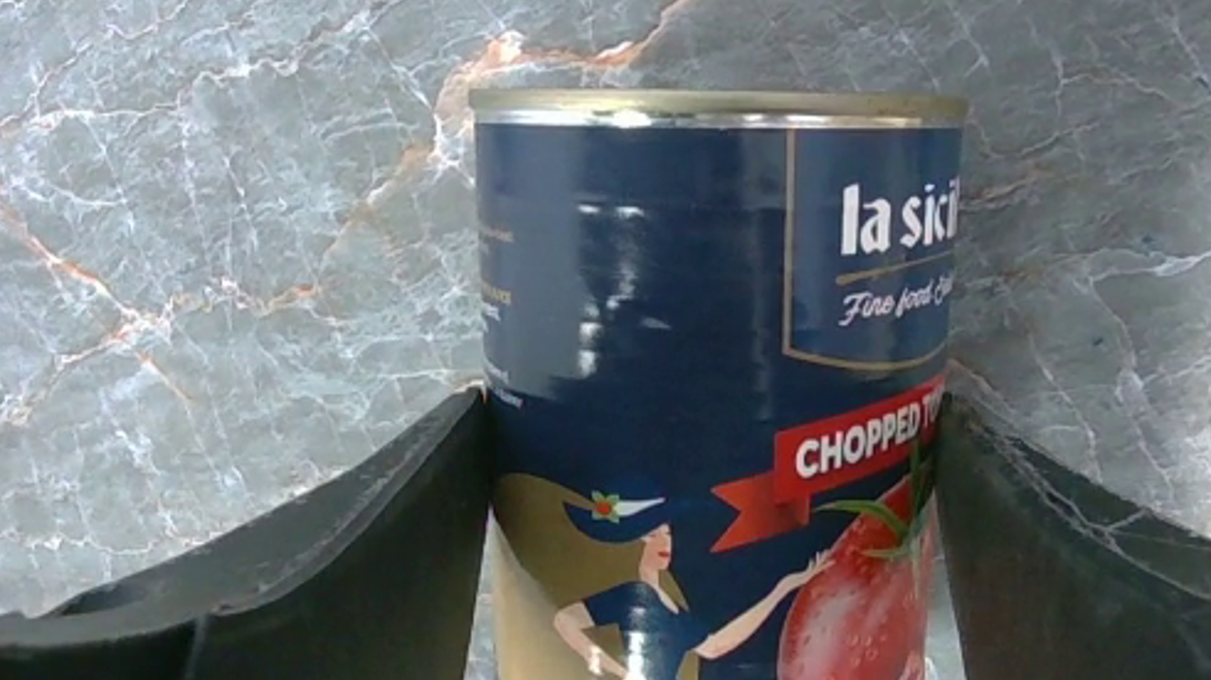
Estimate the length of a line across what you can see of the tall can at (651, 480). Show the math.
Actual span ≈ 6.2 cm
Edges: (493, 478), (930, 485)
Span in pixels = √((930 − 493)² + (485 − 478)²) = 437 px
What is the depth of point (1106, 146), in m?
0.164
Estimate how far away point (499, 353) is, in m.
0.131
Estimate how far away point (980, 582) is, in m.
0.079
